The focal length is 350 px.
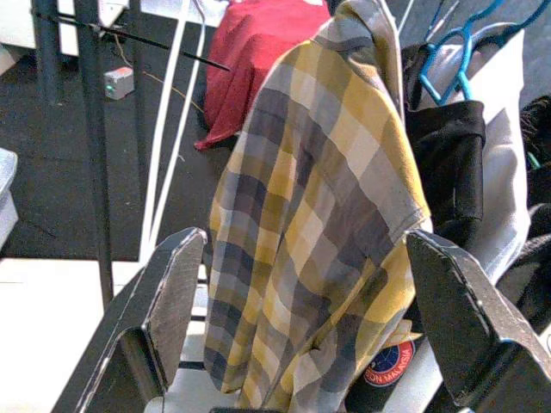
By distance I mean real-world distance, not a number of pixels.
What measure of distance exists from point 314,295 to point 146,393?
1.009ft

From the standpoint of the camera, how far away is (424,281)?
10.1 cm

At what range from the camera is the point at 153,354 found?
0.074m

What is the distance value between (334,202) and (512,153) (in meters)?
0.152

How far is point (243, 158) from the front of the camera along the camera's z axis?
1.823 feet

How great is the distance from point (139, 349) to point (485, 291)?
76 millimetres

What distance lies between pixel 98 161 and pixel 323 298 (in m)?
0.357

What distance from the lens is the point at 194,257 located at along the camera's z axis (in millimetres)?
104

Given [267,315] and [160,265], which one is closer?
[160,265]

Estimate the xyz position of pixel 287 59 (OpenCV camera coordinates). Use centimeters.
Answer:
(1.3, -18.4, 44.2)

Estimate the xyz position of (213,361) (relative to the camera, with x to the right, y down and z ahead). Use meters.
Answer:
(-0.141, 0.347, 0.777)

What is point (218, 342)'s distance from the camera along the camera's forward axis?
29.30 inches

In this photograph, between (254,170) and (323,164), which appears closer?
(323,164)

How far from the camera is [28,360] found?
82.3 centimetres

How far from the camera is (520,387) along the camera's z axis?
0.224 feet

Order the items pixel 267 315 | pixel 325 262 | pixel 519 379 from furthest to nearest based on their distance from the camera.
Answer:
pixel 267 315 > pixel 325 262 > pixel 519 379

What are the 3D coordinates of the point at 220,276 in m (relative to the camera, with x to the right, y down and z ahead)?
(-0.107, 0.134, 0.664)

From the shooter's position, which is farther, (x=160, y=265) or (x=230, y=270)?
(x=230, y=270)

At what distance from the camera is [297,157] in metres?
0.433

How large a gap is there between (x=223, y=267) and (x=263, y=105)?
308mm

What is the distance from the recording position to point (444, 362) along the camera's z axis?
0.285ft

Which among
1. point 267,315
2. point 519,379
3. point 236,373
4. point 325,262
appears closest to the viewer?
point 519,379

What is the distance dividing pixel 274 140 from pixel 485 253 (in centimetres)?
30.5
